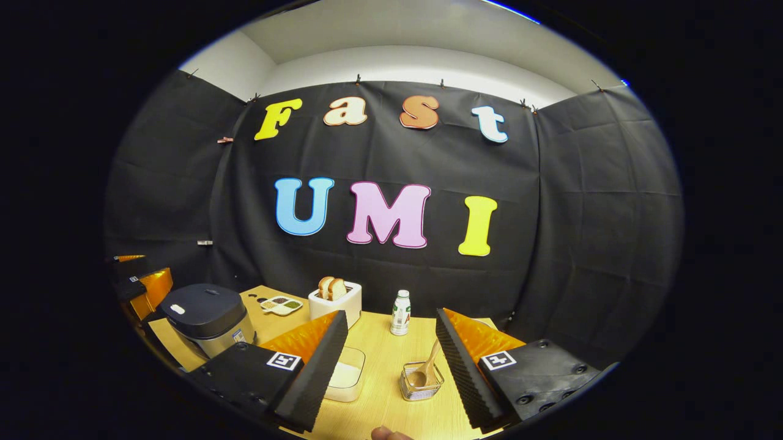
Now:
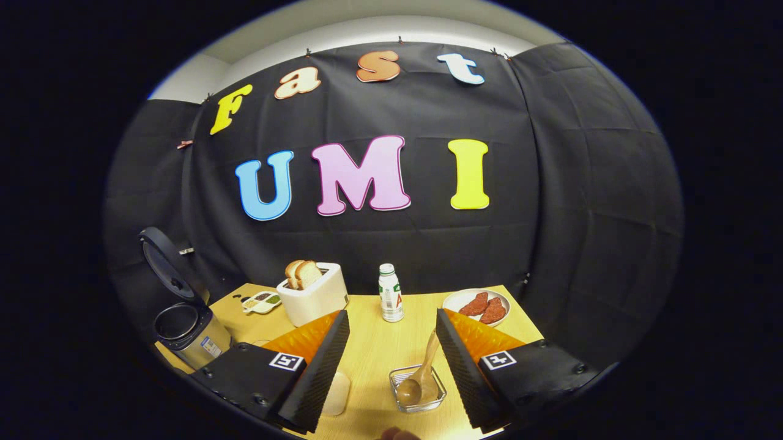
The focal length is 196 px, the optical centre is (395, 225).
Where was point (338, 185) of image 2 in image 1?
[369, 219]
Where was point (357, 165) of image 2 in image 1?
[388, 206]
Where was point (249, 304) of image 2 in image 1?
[268, 305]
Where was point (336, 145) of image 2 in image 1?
[373, 184]
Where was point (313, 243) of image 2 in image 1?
[335, 263]
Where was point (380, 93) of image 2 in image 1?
[417, 141]
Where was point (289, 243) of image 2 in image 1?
[313, 258]
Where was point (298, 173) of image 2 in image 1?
[335, 201]
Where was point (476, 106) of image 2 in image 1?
[495, 164]
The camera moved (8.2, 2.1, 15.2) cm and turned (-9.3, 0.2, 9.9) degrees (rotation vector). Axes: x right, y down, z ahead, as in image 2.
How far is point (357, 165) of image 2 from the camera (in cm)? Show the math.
Match in image 1: (388, 206)
Lens distortion: too large to triangulate
Depth ~ 69.5 cm
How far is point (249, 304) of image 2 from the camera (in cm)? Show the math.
Match in image 1: (268, 305)
Lens distortion: too large to triangulate
Depth ~ 52.6 cm
